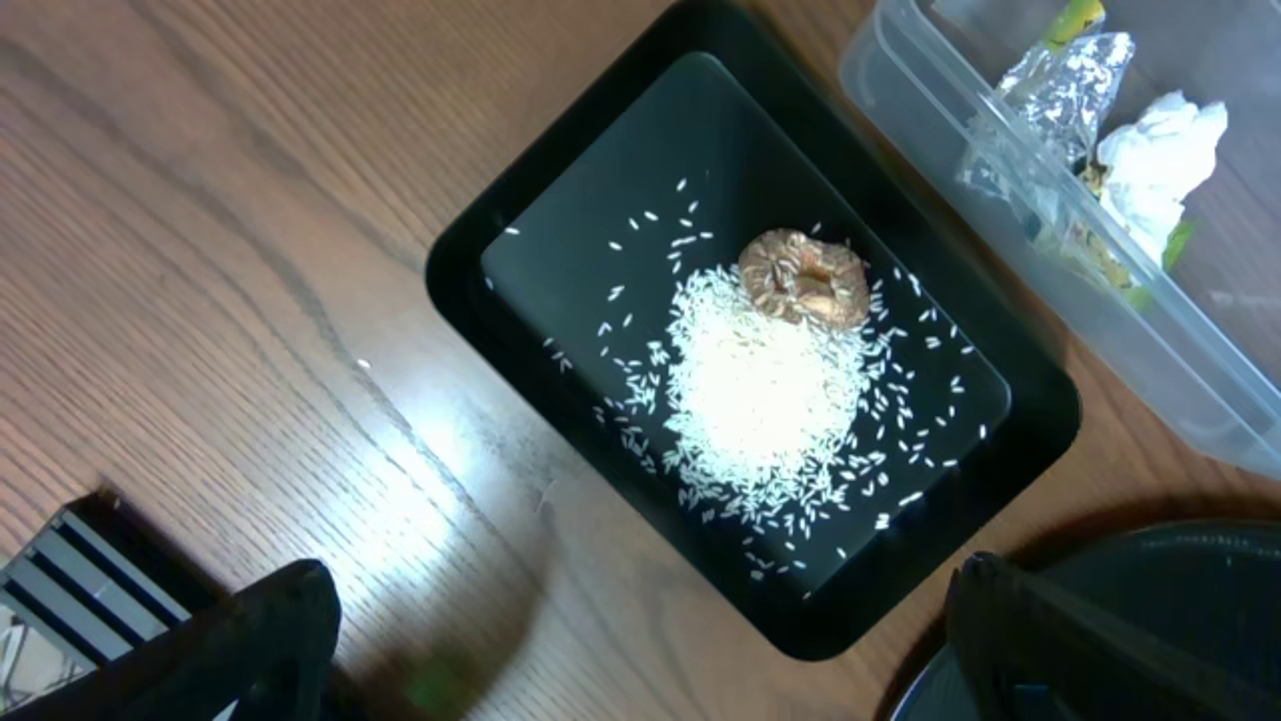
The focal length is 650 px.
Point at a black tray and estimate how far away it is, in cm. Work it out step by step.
Pixel: (705, 121)
Edge pixels: (555, 125), (962, 540)
Size in the image = sqrt((962 - 555)^2 + (540 - 125)^2) = 581 px
True size ≈ 27.9 cm
Depth = focal length * true size / size in the image = 650 * 27.9 / 581 = 31.2 cm
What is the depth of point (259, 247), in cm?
32.2
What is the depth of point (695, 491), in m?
0.338
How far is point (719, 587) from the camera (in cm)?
31.7
